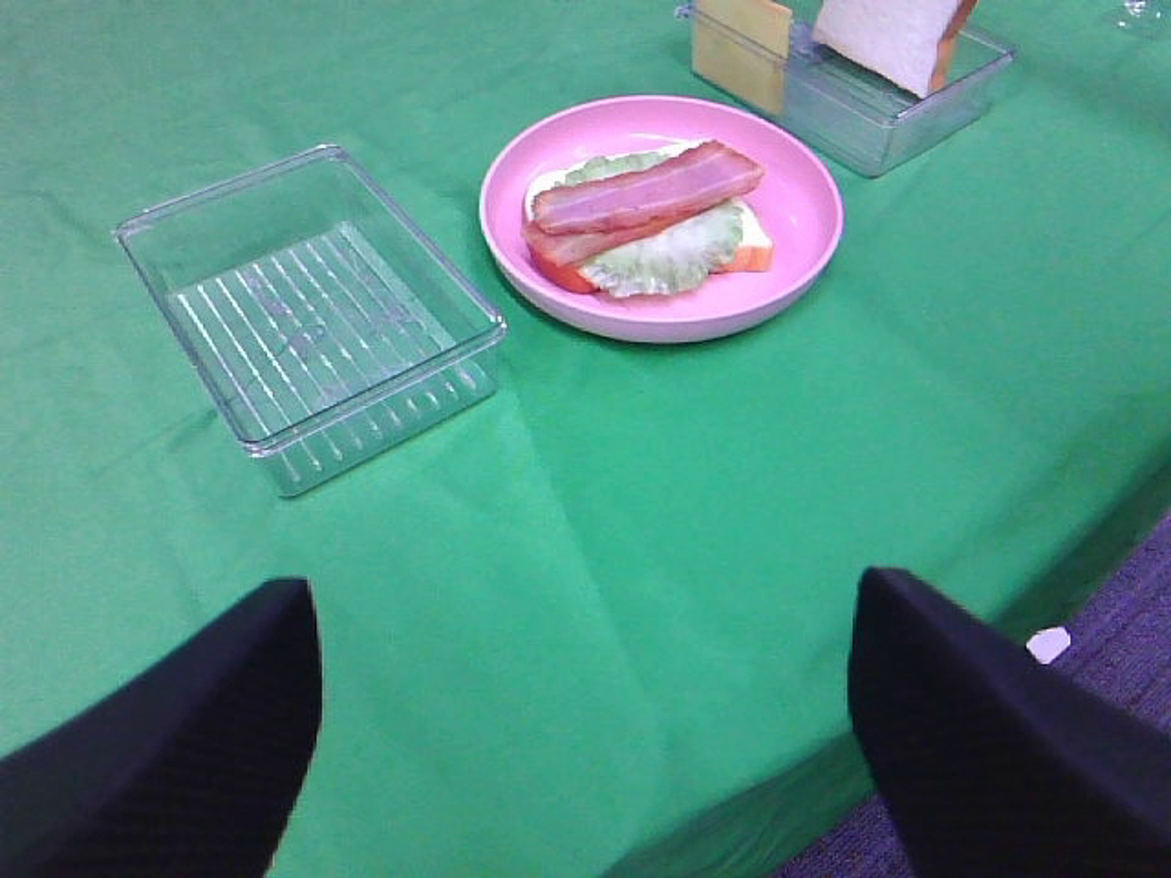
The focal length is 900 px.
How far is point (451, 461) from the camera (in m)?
0.442
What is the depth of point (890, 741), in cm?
10.8
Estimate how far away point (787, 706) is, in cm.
36.4
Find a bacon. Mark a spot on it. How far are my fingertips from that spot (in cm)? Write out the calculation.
Where the fingertips would meet: pixel (581, 636), depth ≈ 12.1 cm
Bacon: pixel (665, 192), depth ≈ 52.6 cm
Forward = object depth - fingertip depth = 52.6 - 12.1 = 40.5 cm
Right of the fingertips ≈ 4.9 cm
Down from the fingertips ≈ -15.2 cm
Distance = sqrt(forward^2 + right^2 + down^2) = sqrt(40.5^2 + 4.9^2 + (-15.2)^2) = 43.5 cm
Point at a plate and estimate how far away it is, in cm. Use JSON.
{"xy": [794, 200], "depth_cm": 55.2}
